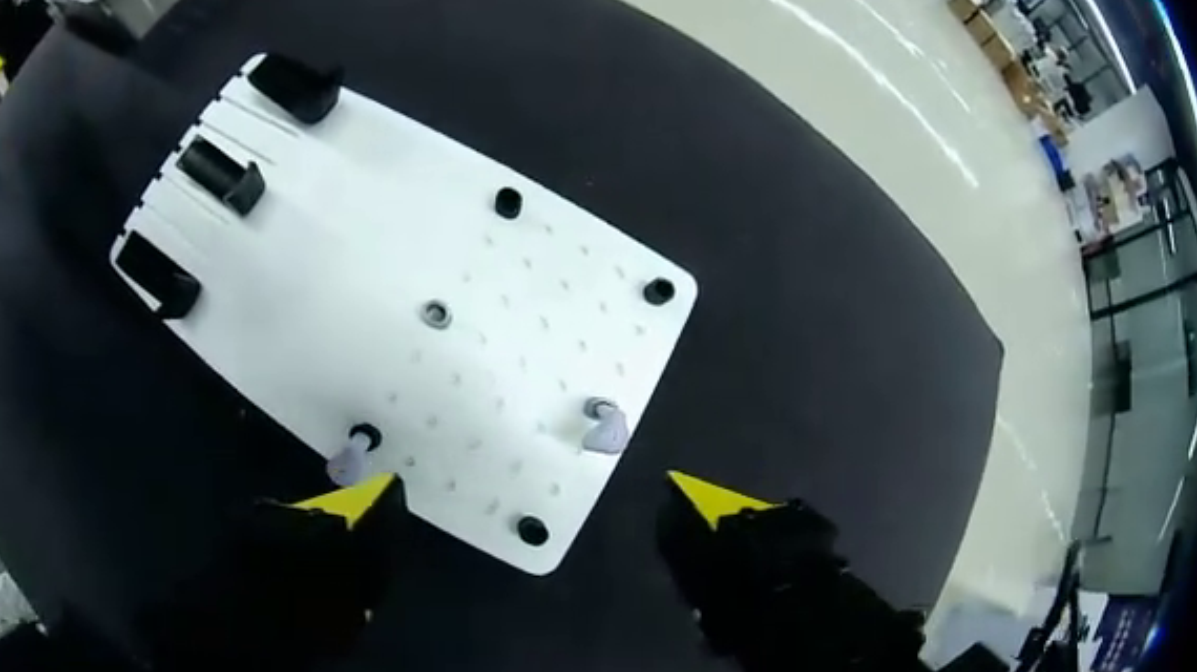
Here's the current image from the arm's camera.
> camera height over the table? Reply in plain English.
The lens's height over the table is 19.6 cm.
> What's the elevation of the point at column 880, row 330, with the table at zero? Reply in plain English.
The point at column 880, row 330 is 0.0 cm above the table.
